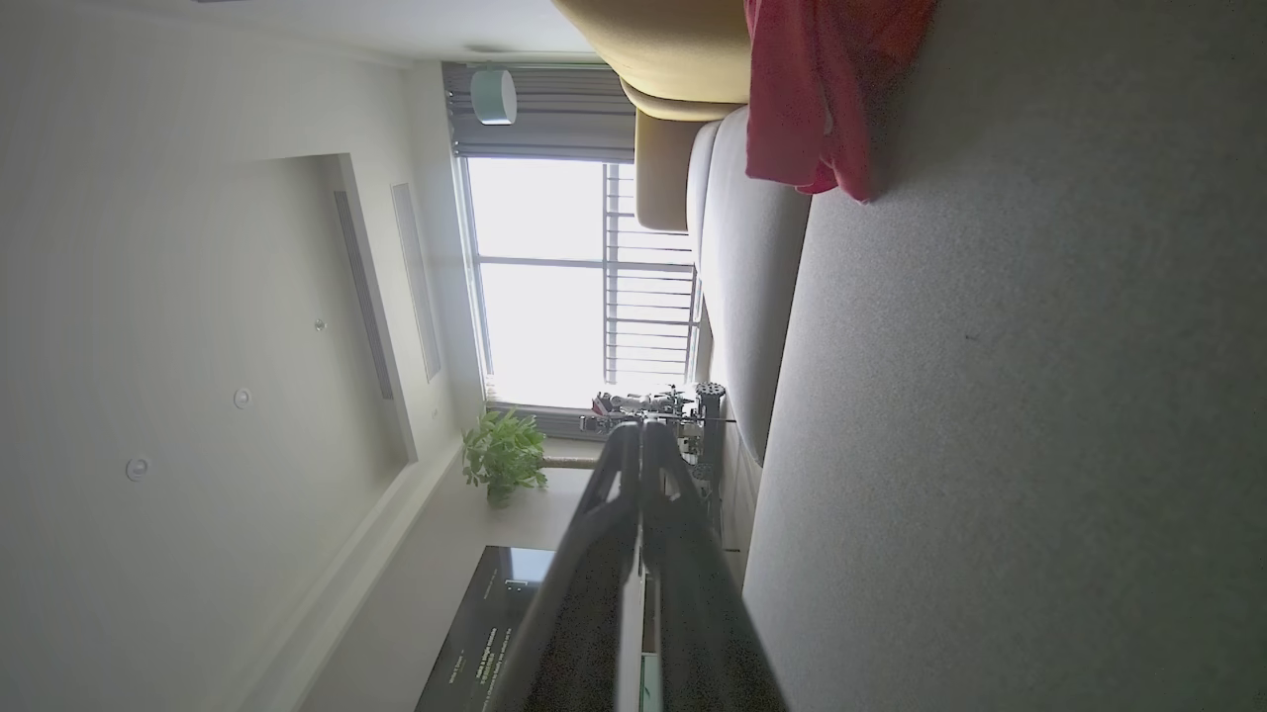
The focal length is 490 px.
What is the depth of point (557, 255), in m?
4.194
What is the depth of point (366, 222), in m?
3.058
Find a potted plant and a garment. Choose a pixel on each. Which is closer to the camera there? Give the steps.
Potted plant: pixel (503, 443), depth ~ 398.5 cm
Garment: pixel (833, 45), depth ~ 23.3 cm
Depths: 23.3 < 398.5
Closer: garment
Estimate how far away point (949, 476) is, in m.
0.185
